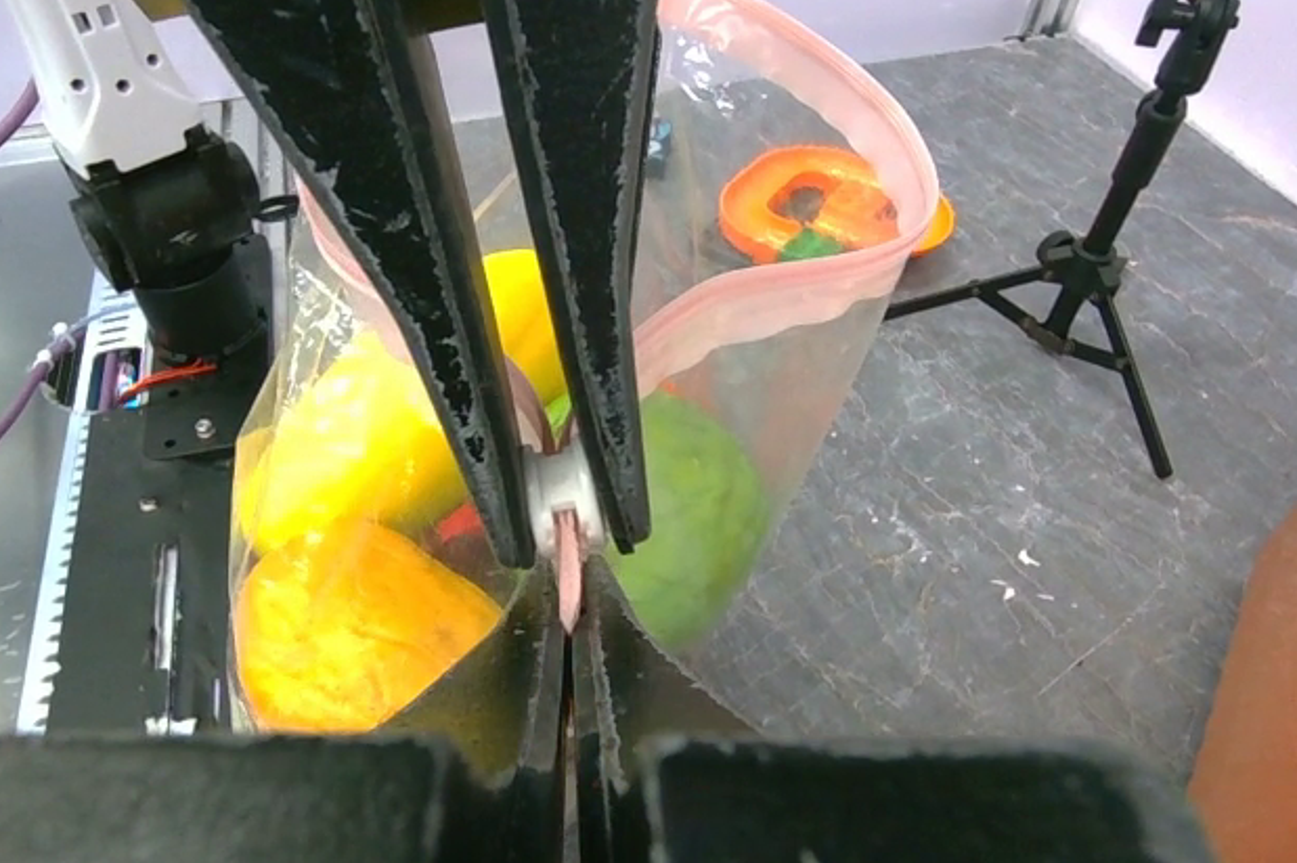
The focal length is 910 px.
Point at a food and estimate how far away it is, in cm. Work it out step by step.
Location: (359, 618)
Edges: (248, 706), (423, 553)
Size in pixels = √((423 - 248)² + (706 - 553)²) = 232 px
True size ≈ 5.2 cm
Distance = focal length · true size / size in pixels = 910 · 5.2 / 232 = 20.4 cm
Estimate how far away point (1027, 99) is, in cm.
73.9
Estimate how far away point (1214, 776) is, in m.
0.320
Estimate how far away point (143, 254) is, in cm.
45.3
